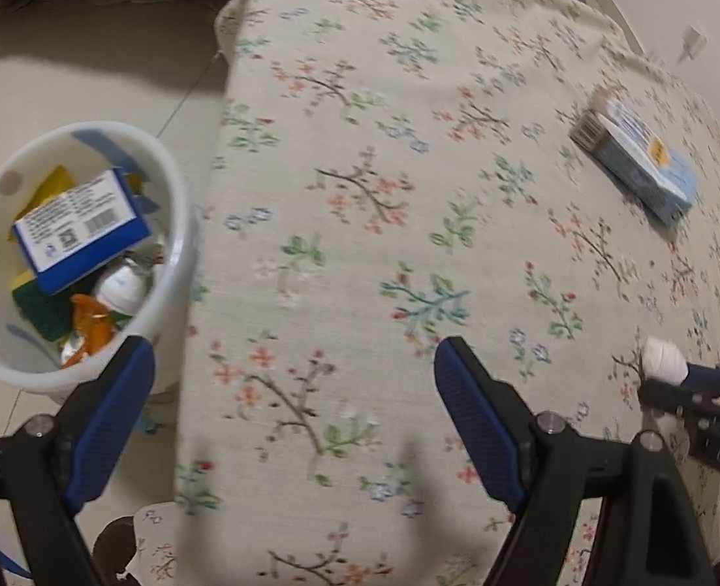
Checking: how far is the spot at pixel (214, 223) from my camera right now? (in millimetres) Format: JSON Answer: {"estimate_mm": 201}
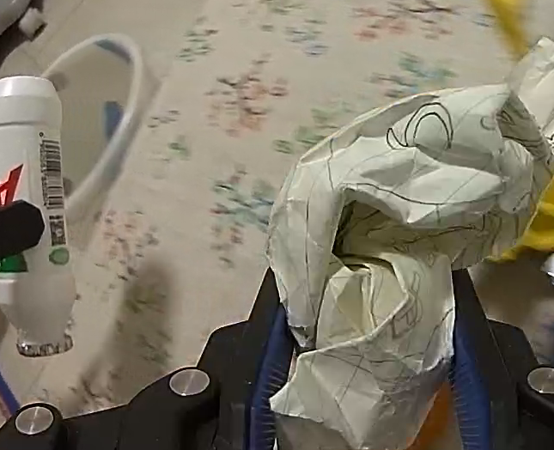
Checking: how far is the spot at pixel (283, 403) from my camera right now? (in millimetres) Format: JSON Answer: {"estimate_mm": 93}
